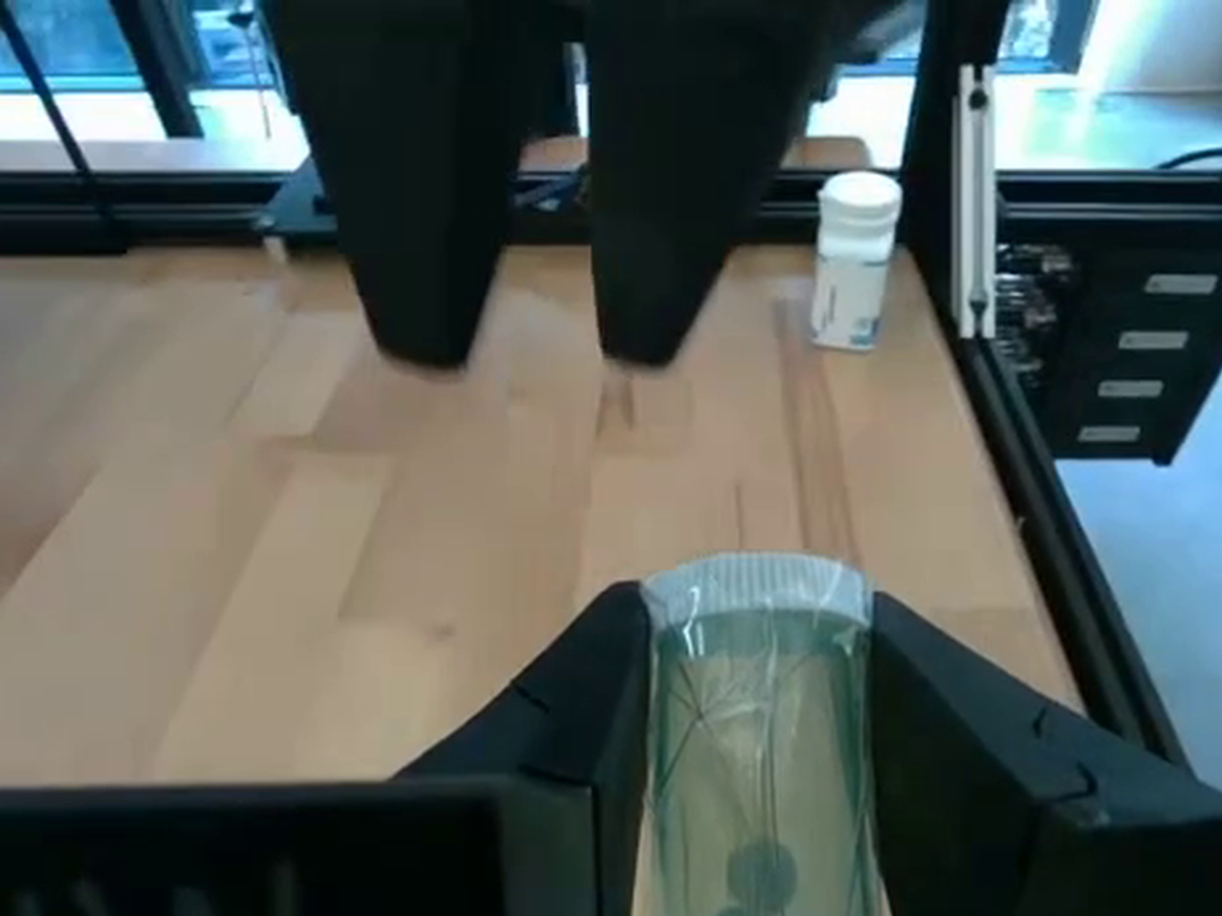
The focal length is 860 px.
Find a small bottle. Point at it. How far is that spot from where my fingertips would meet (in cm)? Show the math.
Where the fingertips would meet: at (762, 632), depth ≈ 11.0 cm
Small bottle: at (861, 196), depth ≈ 42.6 cm
Ahead = object depth − fingertip depth = 42.6 − 11.0 = 31.6 cm
Right of the fingertips ≈ 7.9 cm
Down from the fingertips ≈ -16.2 cm
Distance = √(ahead² + right² + down²) = √(31.6² + 7.9² + (-16.2)²) = 36.4 cm
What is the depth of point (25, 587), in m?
0.35
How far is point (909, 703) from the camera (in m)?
0.08
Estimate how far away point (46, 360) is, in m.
0.47
